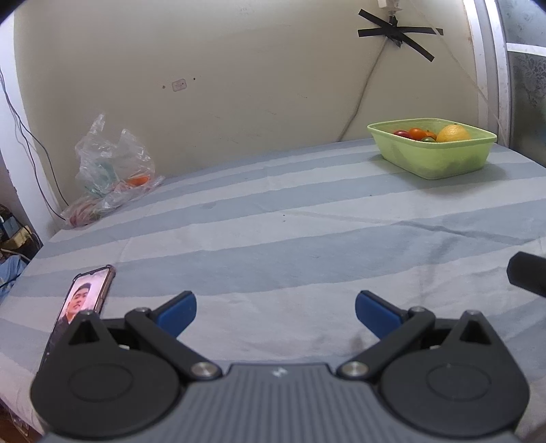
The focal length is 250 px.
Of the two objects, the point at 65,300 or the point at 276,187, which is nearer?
the point at 65,300

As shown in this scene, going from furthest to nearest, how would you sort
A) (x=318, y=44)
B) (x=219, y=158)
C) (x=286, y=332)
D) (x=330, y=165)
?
(x=219, y=158)
(x=318, y=44)
(x=330, y=165)
(x=286, y=332)

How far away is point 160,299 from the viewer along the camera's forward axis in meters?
0.216

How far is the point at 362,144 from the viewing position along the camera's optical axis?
48.8 cm

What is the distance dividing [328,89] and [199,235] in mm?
427

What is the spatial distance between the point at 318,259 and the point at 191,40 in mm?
545

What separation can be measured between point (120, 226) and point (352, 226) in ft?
1.261

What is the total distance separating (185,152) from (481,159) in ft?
1.991

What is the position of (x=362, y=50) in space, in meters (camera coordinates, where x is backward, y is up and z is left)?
(-0.431, 0.404, -0.181)

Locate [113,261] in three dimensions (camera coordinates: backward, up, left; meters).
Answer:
(-0.293, -0.037, 0.227)

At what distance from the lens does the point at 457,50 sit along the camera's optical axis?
390 millimetres

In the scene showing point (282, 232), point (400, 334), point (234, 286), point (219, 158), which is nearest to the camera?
point (400, 334)

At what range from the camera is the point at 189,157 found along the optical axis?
57.6cm

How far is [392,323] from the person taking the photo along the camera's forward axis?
98 millimetres

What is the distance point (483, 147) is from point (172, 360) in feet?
1.298

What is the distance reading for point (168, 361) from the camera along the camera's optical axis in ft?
0.200

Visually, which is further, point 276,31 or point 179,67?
point 179,67

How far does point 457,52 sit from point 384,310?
69.7 centimetres

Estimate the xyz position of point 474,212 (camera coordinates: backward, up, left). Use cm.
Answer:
(-21.4, 2.4, -21.0)

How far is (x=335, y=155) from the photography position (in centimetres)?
44.4

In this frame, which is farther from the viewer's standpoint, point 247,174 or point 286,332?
point 247,174

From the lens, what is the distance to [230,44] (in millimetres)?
430

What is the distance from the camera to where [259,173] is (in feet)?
1.432
